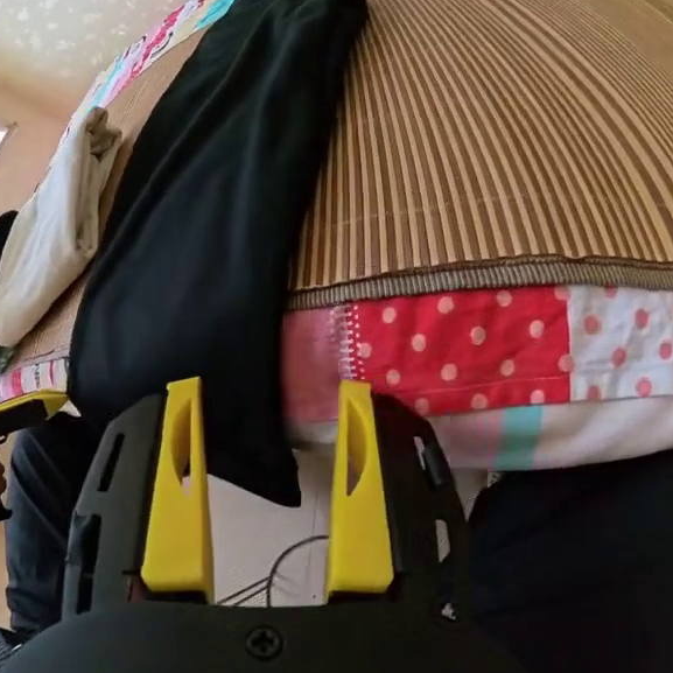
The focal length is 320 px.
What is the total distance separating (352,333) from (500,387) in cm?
7.2

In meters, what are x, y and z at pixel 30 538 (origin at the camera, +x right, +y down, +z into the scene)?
(-0.333, 0.216, 0.203)

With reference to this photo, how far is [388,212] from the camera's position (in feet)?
0.53

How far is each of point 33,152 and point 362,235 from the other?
1952 millimetres

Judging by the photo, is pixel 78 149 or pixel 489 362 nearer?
pixel 489 362

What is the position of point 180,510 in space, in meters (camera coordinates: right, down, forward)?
(-0.034, 0.039, 0.060)

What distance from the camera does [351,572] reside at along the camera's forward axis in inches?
2.20

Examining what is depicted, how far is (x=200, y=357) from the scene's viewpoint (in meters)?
0.16

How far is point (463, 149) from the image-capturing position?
6.29 inches

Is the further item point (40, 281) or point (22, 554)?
point (40, 281)

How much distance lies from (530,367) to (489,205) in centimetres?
7.4

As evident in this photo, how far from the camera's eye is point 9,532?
0.20 metres

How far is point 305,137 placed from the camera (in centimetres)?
18.3

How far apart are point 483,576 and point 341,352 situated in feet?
0.49

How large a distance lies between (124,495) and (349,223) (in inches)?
6.16

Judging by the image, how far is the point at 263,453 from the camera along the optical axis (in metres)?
0.16

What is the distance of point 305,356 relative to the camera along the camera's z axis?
16.8 centimetres

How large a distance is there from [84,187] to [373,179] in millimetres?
393

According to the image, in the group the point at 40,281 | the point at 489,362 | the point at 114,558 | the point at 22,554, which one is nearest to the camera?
the point at 114,558

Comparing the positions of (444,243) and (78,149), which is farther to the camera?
(78,149)

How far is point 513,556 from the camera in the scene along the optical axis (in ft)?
0.46

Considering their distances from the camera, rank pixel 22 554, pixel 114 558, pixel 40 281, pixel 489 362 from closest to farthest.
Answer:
pixel 114 558 → pixel 489 362 → pixel 22 554 → pixel 40 281

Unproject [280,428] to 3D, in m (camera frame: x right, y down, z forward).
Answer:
(-0.030, 0.050, 0.171)
